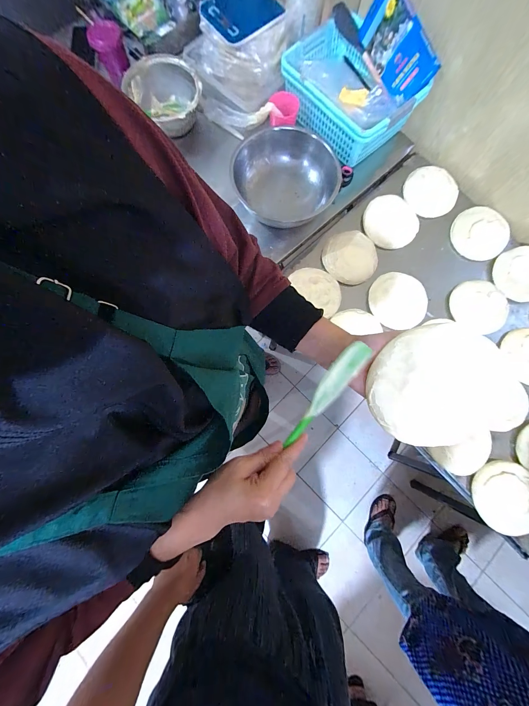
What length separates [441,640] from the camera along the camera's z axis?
645mm

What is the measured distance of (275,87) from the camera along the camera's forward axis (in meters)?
0.666

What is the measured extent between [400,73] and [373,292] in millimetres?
523

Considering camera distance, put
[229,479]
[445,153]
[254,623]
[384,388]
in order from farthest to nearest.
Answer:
1. [445,153]
2. [254,623]
3. [384,388]
4. [229,479]

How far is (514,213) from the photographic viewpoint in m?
0.669

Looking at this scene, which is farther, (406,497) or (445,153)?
(406,497)

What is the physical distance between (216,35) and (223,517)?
0.986 metres

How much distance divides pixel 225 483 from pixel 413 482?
126.6 cm

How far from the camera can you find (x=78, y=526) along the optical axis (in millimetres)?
179

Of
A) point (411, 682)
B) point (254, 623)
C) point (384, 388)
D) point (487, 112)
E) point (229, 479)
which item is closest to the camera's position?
point (229, 479)

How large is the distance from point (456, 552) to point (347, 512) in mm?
457

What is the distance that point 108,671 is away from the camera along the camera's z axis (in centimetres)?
32.2

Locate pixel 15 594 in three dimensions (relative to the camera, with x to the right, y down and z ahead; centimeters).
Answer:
(-15.3, 14.8, 15.8)

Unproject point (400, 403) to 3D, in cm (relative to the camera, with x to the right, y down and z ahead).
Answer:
(16.0, 5.9, 30.4)

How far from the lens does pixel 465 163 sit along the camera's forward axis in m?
0.701

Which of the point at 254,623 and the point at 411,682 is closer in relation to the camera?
the point at 254,623

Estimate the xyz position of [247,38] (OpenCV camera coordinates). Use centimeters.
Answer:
(-3.9, -72.3, 59.2)

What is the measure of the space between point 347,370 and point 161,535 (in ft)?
0.854

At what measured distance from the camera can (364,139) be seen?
2.029 feet

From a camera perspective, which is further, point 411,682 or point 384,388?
point 411,682

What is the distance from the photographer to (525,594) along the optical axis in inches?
42.83

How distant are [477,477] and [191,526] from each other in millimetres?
653

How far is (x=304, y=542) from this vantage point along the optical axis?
3.888ft
